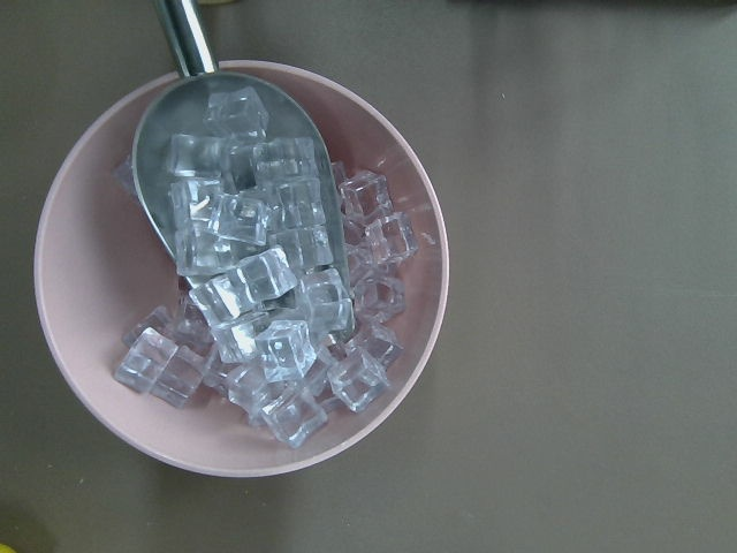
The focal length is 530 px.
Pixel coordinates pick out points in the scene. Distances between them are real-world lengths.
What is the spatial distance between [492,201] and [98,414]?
25.9cm

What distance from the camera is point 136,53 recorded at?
356 millimetres

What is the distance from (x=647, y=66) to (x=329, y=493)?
0.35 metres

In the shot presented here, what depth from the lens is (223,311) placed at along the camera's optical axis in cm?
26.6

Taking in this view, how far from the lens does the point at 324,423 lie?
279 mm

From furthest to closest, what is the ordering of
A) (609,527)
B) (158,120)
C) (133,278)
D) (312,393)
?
(609,527)
(133,278)
(312,393)
(158,120)

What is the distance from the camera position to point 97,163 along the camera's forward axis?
0.27 meters

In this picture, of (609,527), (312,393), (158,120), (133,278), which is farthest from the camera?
(609,527)

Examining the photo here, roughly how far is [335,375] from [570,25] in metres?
0.28

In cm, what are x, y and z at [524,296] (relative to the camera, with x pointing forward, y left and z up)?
(35.0, -10.1, -1.4)

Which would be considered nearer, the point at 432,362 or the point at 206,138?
the point at 206,138

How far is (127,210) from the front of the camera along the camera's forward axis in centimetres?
30.5

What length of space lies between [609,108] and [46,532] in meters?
0.47

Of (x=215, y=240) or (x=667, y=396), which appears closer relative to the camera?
(x=215, y=240)

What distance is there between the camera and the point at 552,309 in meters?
0.35

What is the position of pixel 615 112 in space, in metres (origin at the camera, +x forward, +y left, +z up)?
(0.351, -0.162, 0.107)

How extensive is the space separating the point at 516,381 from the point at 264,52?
0.28m

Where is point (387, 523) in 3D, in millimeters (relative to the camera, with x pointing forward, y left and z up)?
(349, -11, -163)

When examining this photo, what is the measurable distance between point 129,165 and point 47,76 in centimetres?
13.5

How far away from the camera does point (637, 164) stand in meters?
0.35

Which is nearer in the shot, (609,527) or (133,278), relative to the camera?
(133,278)

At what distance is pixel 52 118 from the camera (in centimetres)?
35.6

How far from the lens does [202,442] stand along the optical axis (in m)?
0.28
